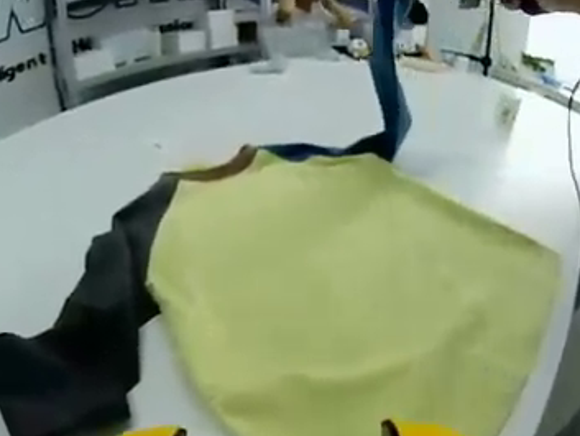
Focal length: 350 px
How far does the camera sit from the spot at 378,234?
Answer: Estimated at 33.7 cm.
From this vantage point, how far off is the spot at 339,254?
Answer: Estimated at 30.9 cm.
What's the distance from my viewpoint to the spot at 265,339?
Answer: 22.8 cm or so.
which of the spot at 405,119 and the spot at 58,295 does the camera see from farther away
Answer: The spot at 405,119 is more distant.
